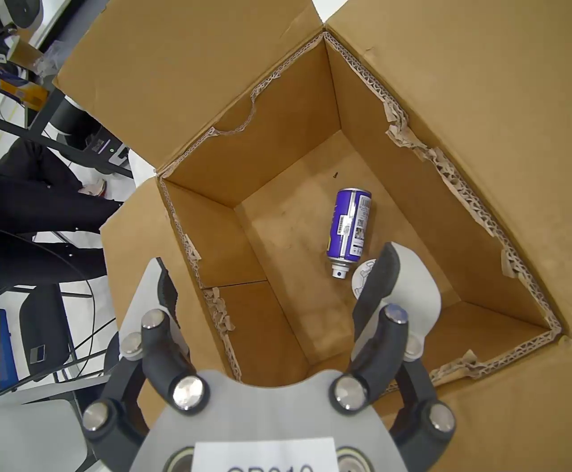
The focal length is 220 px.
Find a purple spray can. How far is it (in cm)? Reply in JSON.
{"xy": [348, 223], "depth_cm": 27.2}
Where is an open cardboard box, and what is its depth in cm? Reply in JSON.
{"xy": [178, 67], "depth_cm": 19.5}
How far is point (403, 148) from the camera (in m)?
0.18
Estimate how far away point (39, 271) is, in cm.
62.1
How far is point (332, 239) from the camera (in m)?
0.28
